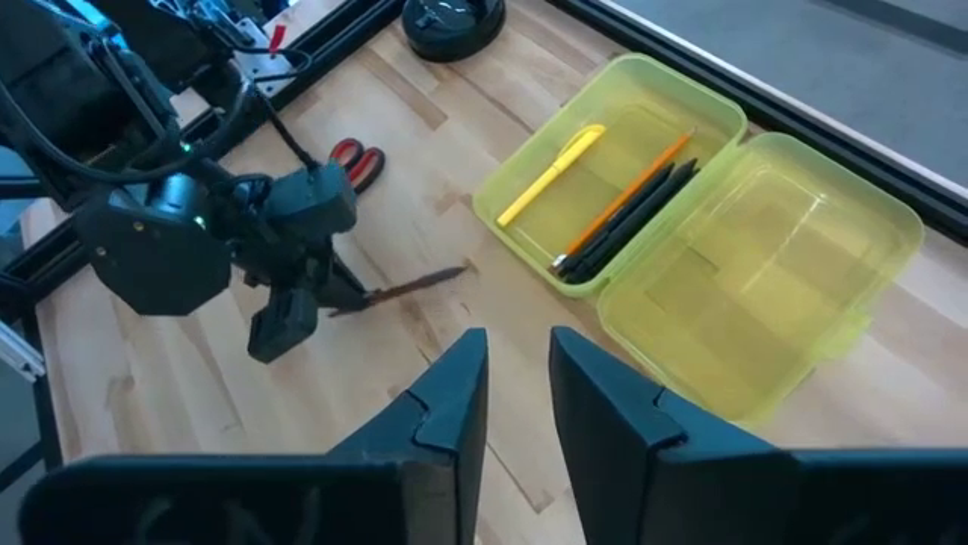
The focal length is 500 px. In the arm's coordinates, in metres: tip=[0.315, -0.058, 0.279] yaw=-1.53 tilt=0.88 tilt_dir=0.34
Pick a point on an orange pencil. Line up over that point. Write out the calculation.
Orange pencil: pixel (676, 146)
Going straight down, the gripper lands at: (629, 467)
Gap right in the image ≈ 0.075 m
Gap up in the image ≈ 0.268 m
Image right, in the arm's axes = (cos(yaw), sin(yaw)) = (cos(-1.53), sin(-1.53)) = (0.041, -0.999)
Image up, in the arm's axes = (-sin(yaw), cos(yaw)) = (0.999, 0.041)
Move = gap right × image right + gap up × image up = 0.075 × (0.041, -0.999) + 0.268 × (0.999, 0.041) = (0.271, -0.064) m
Goal = tip + move = (0.315, -0.058) + (0.271, -0.064) = (0.586, -0.122) m
Length of the move = √(0.271² + (-0.064)²) = 0.278 m
Already lined up (within 0.02 m)? 0.278 ≥ 0.02, so no
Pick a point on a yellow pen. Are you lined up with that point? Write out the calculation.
Yellow pen: pixel (593, 130)
Going straight down, the gripper lands at: (629, 467)
Gap right in the image ≈ 0.005 m (measured parallel to the ground, though from here the point appears left of the landing spot)
Gap up in the image ≈ 0.299 m
Image right, in the arm's axes = (cos(yaw), sin(yaw)) = (cos(-1.53), sin(-1.53)) = (0.041, -0.999)
Image up, in the arm's axes = (-sin(yaw), cos(yaw)) = (0.999, 0.041)
Move = gap right × image right + gap up × image up = 0.005 × (0.041, -0.999) + 0.299 × (0.999, 0.041) = (0.299, 0.007) m
Goal = tip + move = (0.315, -0.058) + (0.299, 0.007) = (0.614, -0.051) m
Length of the move = √(0.299² + 0.007²) = 0.299 m
Lined up (within 0.02 m)? 0.299 ≥ 0.02, so no
